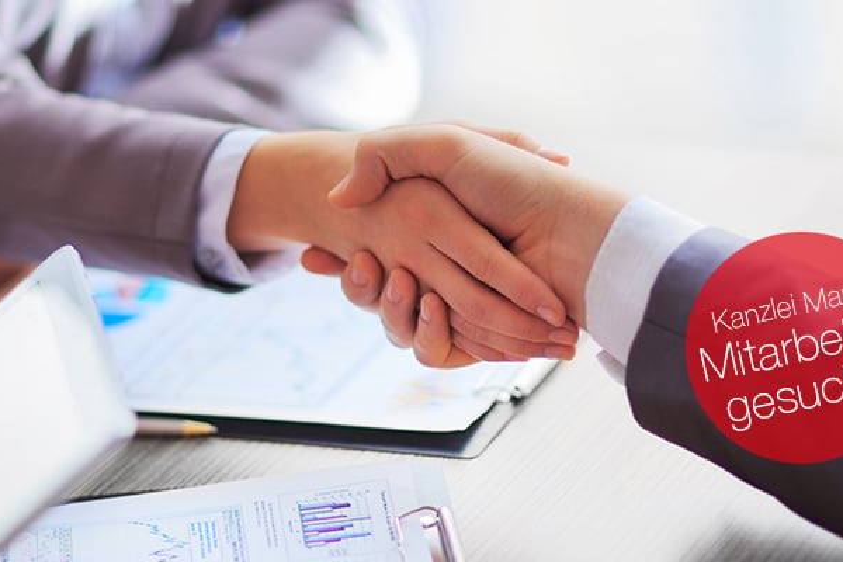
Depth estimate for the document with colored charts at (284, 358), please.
1.22 metres
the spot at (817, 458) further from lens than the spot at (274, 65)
No
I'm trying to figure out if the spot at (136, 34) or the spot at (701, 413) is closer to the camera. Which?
The spot at (701, 413)
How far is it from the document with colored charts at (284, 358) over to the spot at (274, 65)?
0.30 metres
